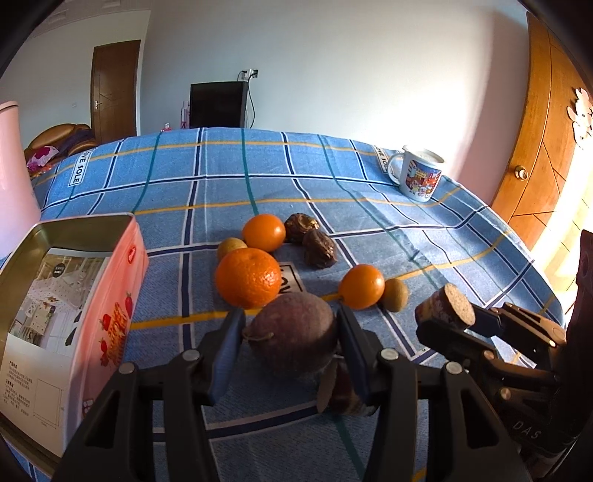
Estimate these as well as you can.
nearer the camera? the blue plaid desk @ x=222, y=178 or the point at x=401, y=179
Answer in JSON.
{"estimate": "blue plaid desk @ x=222, y=178"}
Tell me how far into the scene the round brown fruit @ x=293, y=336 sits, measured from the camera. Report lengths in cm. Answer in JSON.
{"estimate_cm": 9.7}
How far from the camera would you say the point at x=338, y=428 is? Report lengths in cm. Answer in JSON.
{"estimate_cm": 9.5}
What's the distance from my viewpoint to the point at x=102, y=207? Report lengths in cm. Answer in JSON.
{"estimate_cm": 22.5}
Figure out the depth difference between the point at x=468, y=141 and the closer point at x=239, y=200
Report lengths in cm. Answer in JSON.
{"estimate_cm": 50.3}
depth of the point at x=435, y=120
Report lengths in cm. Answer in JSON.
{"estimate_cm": 84.9}
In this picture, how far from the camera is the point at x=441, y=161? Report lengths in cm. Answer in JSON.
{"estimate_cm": 38.0}
